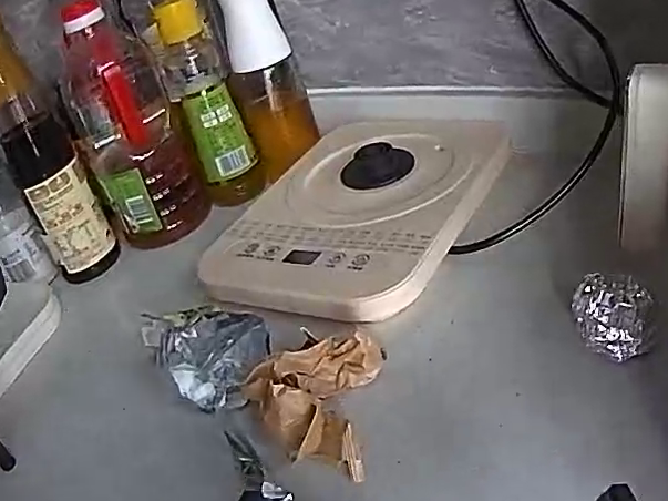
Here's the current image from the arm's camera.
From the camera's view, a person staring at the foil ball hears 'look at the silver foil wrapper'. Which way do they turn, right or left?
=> left
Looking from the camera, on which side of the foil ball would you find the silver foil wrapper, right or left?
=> left
